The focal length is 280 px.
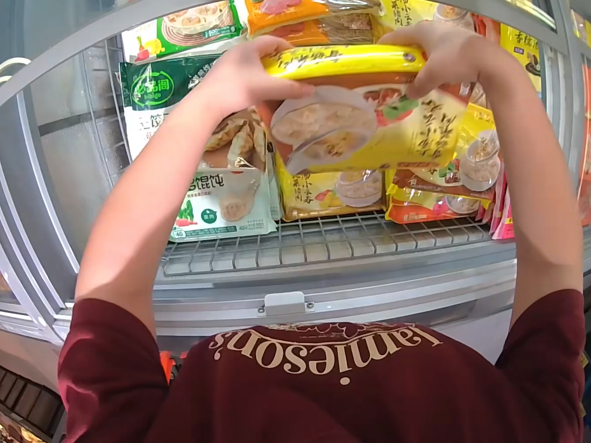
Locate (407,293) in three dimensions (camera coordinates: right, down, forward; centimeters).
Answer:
(12.2, 7.6, 27.3)

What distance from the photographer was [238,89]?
0.719 ft

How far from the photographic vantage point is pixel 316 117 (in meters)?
0.28

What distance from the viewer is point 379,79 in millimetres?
227

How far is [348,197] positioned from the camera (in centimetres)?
63.1

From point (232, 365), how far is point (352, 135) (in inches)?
10.28

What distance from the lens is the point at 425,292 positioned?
272mm

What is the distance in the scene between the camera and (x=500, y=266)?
28.4 centimetres

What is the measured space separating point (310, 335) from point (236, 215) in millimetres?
375

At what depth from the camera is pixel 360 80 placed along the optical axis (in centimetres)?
23.2

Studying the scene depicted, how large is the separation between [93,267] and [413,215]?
56.5cm

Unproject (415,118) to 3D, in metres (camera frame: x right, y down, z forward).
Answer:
(0.132, -0.111, 0.263)

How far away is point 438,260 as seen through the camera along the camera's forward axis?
0.47 meters

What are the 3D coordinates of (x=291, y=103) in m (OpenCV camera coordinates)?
(-0.002, -0.119, 0.261)

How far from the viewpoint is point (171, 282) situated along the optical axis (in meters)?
0.48

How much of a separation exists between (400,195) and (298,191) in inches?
8.69
